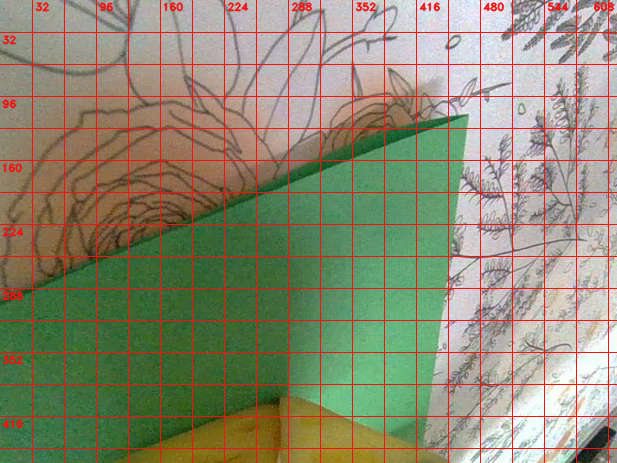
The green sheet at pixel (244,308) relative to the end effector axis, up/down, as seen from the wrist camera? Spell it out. Up three centimetres.
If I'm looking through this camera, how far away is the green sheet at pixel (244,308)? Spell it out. Seven centimetres.
